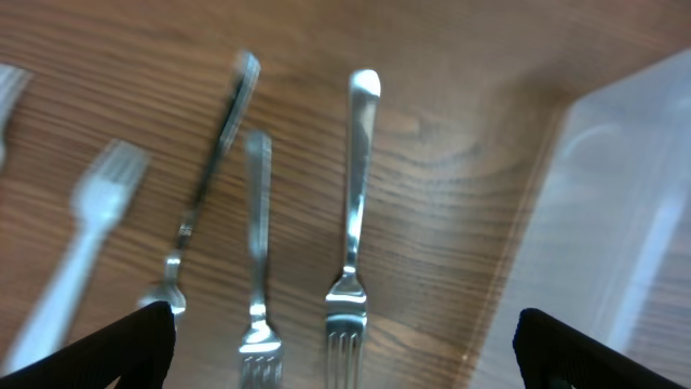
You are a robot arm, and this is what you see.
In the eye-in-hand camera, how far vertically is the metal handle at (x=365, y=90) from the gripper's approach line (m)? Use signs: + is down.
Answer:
-0.036
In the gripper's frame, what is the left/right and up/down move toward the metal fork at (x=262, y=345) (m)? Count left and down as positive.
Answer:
0.052, 0.108
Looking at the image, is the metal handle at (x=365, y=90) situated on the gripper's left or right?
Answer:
right
